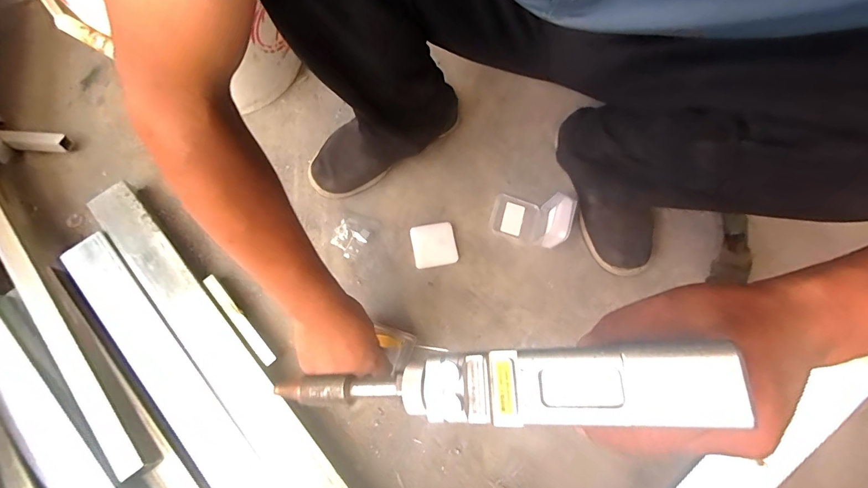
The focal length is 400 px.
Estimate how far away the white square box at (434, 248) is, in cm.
58.9
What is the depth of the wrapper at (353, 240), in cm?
58.8
